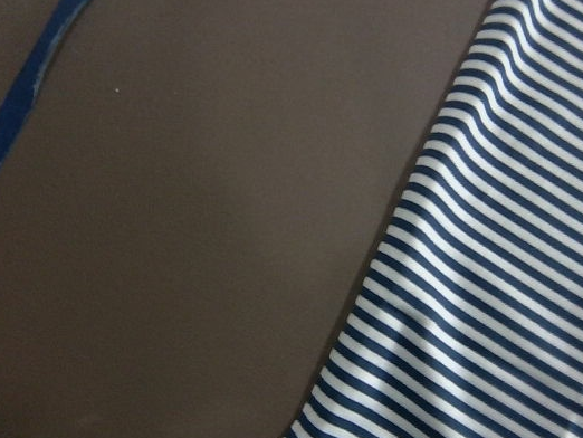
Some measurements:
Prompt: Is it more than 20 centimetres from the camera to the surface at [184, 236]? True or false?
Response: false

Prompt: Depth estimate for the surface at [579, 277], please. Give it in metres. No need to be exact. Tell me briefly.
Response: From the lens, the surface at [579, 277] is about 0.18 metres away.

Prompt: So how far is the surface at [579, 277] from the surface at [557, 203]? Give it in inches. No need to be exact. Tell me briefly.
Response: The straight-line distance between the surface at [579, 277] and the surface at [557, 203] is 1 inch.

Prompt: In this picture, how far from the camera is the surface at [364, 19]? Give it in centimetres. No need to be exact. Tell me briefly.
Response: From the viewpoint of this photo, the surface at [364, 19] is 18 centimetres away.

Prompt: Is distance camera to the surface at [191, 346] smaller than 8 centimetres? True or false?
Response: false

